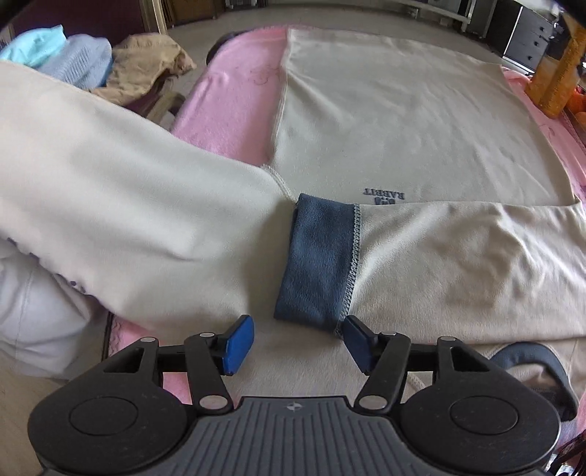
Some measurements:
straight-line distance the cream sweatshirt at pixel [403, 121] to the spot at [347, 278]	180 millimeters
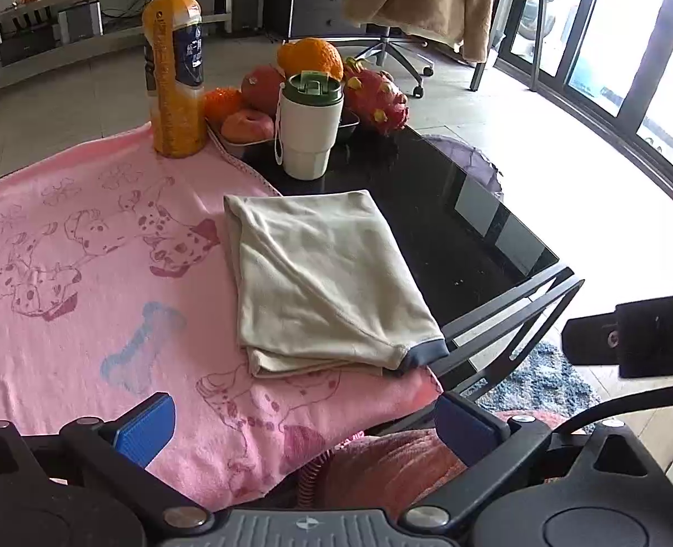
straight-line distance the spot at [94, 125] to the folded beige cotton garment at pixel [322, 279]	1439 millimeters
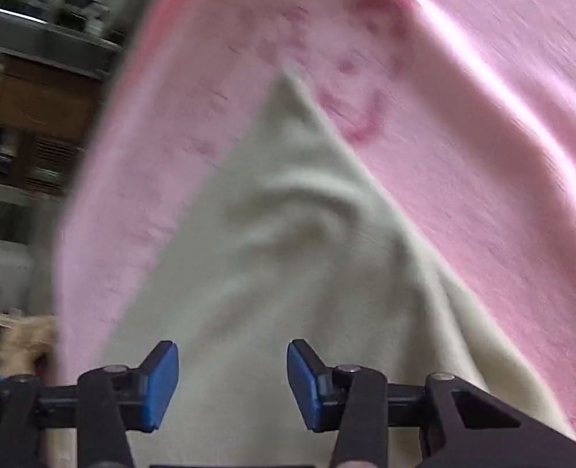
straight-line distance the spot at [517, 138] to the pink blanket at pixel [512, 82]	23 millimeters
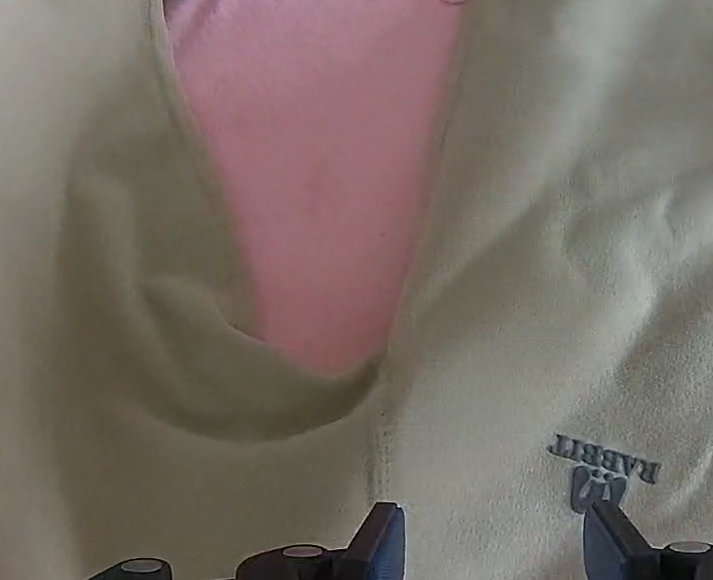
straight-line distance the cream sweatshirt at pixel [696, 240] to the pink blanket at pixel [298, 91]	148 millimeters
